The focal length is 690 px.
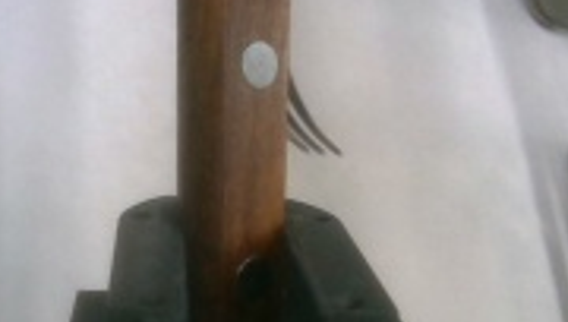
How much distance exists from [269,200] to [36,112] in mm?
98

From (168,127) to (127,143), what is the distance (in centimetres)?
1.3

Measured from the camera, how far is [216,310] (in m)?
0.079

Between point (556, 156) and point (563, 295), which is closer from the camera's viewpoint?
point (563, 295)

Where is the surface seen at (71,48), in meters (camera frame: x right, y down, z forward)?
(-0.054, -0.028, 0.169)

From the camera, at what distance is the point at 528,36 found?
279 millimetres

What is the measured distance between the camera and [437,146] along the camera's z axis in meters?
0.230

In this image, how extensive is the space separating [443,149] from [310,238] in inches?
6.14

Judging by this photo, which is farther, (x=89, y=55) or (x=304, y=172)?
(x=304, y=172)

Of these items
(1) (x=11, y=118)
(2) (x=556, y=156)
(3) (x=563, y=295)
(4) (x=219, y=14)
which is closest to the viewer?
(4) (x=219, y=14)

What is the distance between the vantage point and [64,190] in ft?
0.507

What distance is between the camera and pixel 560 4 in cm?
27.7

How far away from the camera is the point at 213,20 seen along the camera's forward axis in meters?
0.074

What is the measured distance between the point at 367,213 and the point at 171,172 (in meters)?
0.062

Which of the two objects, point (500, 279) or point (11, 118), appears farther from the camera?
point (500, 279)

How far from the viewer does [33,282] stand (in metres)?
0.142

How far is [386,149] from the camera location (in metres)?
0.217

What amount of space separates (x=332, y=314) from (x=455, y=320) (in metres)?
0.149

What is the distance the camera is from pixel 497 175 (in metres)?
0.241

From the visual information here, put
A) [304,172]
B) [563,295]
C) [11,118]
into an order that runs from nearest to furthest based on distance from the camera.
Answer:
[11,118] < [304,172] < [563,295]

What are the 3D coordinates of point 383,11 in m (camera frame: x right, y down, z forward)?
(0.031, -0.049, 0.239)

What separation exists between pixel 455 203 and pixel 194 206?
0.523 feet

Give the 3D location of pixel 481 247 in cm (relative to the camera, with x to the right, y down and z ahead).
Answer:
(6.0, 2.7, 22.4)
